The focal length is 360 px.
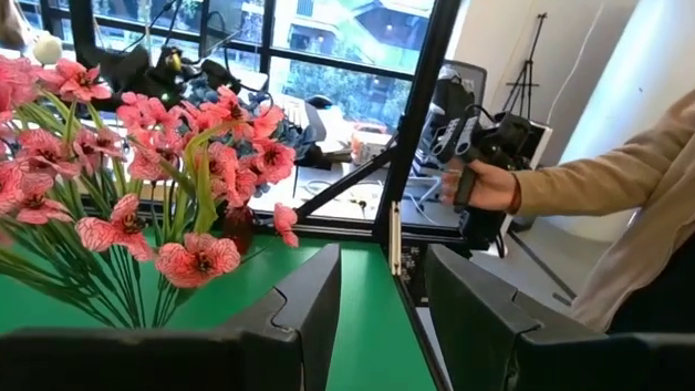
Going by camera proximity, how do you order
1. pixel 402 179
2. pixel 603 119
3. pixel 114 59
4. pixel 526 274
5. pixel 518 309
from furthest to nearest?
pixel 603 119, pixel 526 274, pixel 402 179, pixel 114 59, pixel 518 309

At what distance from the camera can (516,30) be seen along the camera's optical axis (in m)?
3.283

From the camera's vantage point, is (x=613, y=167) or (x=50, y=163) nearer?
(x=50, y=163)

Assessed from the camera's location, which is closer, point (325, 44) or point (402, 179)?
point (402, 179)

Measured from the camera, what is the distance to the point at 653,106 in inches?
107.00

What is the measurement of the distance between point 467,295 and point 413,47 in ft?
12.650

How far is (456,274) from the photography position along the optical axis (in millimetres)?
82

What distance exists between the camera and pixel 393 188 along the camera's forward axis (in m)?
0.756

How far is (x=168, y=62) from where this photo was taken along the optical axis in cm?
57.5

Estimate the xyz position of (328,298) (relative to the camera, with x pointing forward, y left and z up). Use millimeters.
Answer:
(81, 4, -23)

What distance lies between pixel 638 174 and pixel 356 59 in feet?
10.634

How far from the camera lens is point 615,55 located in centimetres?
296.4

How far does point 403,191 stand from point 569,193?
0.304 meters

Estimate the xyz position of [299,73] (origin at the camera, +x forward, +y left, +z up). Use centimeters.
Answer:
(343.3, 45.9, 116.2)

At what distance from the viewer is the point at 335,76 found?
353.6cm

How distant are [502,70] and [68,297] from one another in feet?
12.572

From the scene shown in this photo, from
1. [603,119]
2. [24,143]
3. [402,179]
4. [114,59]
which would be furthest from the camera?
[603,119]

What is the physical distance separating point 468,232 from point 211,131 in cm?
77.4

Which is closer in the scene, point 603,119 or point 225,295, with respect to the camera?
point 225,295

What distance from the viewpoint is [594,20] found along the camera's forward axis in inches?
120.45

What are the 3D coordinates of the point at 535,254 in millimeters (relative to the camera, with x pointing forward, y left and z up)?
(2759, -1464, -458)

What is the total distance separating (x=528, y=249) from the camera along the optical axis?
110.68 inches

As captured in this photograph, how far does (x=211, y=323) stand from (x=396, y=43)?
3497 millimetres
